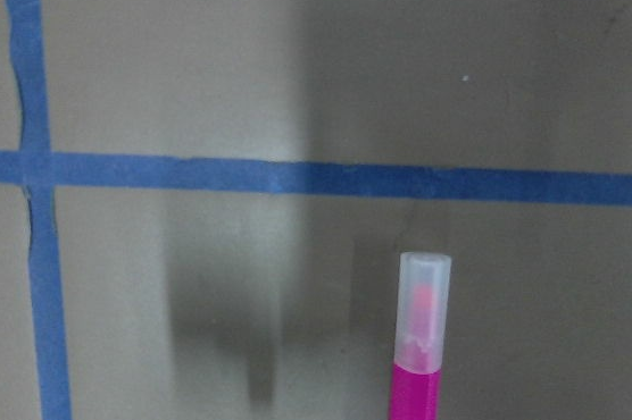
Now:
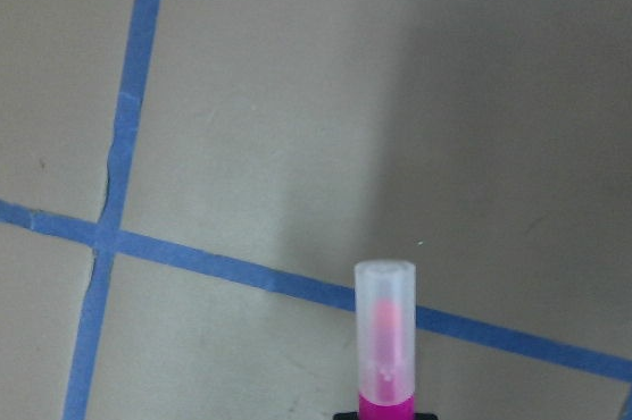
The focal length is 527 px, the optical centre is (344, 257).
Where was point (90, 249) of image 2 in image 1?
[19, 188]
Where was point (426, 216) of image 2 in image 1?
[468, 36]
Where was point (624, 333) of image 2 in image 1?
out of view
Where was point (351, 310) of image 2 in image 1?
[391, 195]
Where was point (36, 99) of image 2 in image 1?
out of view
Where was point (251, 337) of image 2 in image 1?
[265, 263]
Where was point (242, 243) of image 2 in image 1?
[223, 133]
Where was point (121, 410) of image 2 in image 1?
[116, 400]
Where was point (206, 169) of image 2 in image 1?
[149, 37]
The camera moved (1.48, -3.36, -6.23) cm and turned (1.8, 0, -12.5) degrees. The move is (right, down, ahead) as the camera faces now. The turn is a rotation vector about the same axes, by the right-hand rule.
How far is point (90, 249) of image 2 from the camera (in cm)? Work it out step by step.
Same point in image 1: (19, 188)
Lens distortion: small
With the camera's turn undone = (19, 188) rotated by (-1.8, 0, 12.5) degrees = (42, 136)
Parallax in y = 136 − 249 = -113 px
Pixels from centre = 136 − 257 = -121 px
Depth = (focal length × move down − pixels from centre × move ahead) ÷ parallax = (527 × (-3.36) − (-121) × (-6.23)) ÷ (-113) = (-1770.72 − 753.83) ÷ (-113) = -2524.55 ÷ (-113) = 22.3 cm
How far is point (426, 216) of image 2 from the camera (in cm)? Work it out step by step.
Same point in image 1: (468, 36)
Lens distortion: small
With the camera's turn undone = (468, 36) rotated by (-1.8, 0, 12.5) degrees = (509, 87)
Parallax in y = 87 − 216 = -129 px
Pixels from centre = 87 − 257 = -170 px
Depth = (focal length × move down − pixels from centre × move ahead) ÷ parallax = (527 × (-3.36) − (-170) × (-6.23)) ÷ (-129) = (-1770.72 − 1059.1) ÷ (-129) = -2829.82 ÷ (-129) = 21.9 cm
